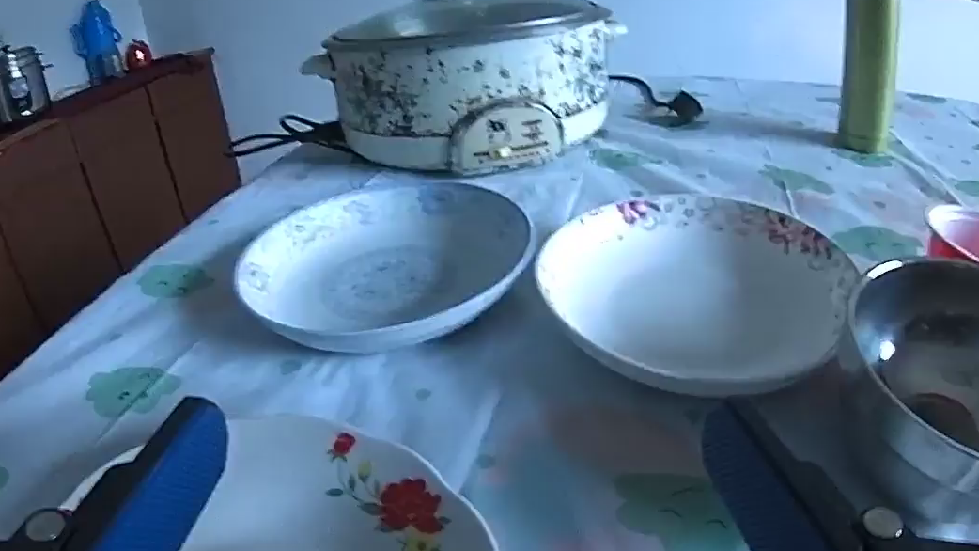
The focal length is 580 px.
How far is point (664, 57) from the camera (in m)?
1.748
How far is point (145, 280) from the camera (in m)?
0.385
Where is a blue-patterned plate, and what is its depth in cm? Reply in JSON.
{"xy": [385, 268], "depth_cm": 35.8}
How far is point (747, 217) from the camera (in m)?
0.328
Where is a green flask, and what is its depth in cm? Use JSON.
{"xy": [868, 55], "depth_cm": 42.9}
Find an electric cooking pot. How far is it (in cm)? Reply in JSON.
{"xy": [474, 83], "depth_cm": 44.8}
